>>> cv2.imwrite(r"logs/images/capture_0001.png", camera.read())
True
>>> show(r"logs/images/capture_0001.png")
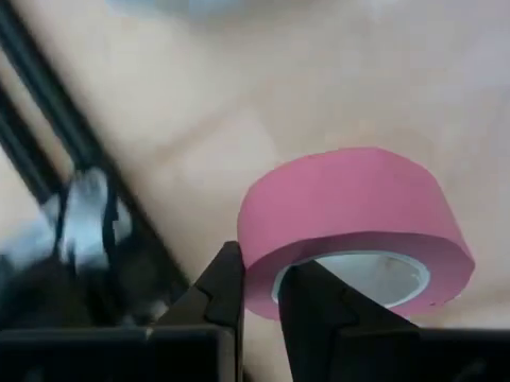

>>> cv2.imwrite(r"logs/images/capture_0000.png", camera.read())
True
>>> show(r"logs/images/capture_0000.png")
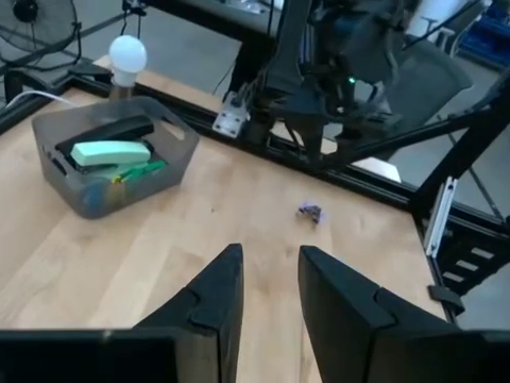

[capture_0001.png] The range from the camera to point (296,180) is 0.086 meters.
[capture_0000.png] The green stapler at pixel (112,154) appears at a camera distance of 0.463 meters.
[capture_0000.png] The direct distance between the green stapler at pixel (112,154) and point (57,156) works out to 0.070 meters.
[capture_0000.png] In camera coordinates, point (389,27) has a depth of 0.362 meters.
